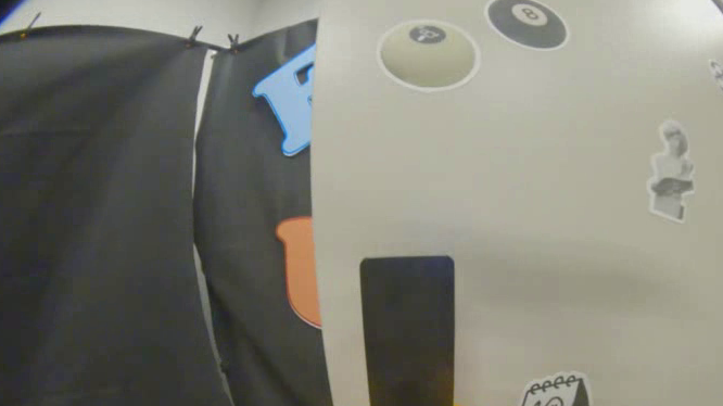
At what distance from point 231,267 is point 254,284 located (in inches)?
3.58

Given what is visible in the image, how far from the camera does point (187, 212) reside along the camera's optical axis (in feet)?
2.967

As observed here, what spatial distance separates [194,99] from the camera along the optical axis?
3.192 feet

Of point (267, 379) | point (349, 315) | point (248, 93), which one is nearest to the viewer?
point (349, 315)

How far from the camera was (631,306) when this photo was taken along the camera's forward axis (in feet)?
0.380

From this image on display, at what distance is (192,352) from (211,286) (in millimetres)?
221

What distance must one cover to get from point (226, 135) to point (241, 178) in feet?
0.577

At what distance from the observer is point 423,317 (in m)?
0.100

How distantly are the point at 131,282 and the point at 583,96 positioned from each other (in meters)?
0.959

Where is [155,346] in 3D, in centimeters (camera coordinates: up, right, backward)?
(-38.3, -56.0, -72.4)

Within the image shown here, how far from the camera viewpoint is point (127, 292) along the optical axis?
0.720 m

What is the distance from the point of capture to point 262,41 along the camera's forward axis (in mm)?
998

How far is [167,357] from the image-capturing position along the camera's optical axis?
73.6 cm

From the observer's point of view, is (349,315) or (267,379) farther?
(267,379)

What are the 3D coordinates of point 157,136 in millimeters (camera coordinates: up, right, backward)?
(254, -591, -873)

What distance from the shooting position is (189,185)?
927 mm

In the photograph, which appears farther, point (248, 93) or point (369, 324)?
point (248, 93)

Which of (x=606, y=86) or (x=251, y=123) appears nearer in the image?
(x=606, y=86)

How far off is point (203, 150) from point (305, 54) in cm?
43.1

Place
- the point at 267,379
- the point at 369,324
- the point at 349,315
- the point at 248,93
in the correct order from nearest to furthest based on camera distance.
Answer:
the point at 369,324
the point at 349,315
the point at 267,379
the point at 248,93

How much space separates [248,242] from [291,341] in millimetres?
315

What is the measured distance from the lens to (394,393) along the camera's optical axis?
0.314ft

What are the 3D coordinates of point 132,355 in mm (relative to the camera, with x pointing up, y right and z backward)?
(-391, -613, -671)
